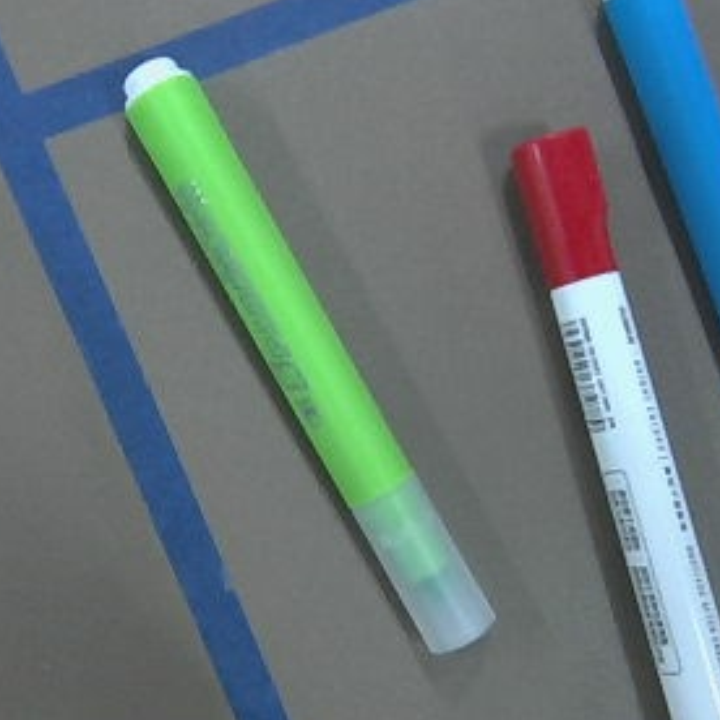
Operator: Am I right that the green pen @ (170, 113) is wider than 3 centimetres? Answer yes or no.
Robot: no
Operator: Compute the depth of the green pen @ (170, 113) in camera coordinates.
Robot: about 23.9 centimetres
